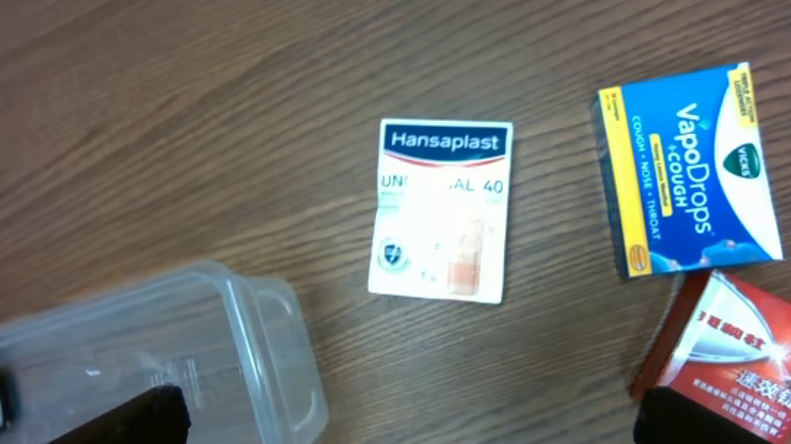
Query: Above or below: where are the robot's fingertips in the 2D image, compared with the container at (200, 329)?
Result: below
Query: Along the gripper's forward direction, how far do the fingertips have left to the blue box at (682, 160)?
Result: 188 mm
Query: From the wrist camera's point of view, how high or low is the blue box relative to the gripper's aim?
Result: up by 2 mm
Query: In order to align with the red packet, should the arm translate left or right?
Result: right
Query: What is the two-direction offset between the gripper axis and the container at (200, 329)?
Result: left by 149 mm; down by 129 mm
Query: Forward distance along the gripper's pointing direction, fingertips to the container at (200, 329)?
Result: 210 mm
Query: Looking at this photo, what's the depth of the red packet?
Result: 254 mm
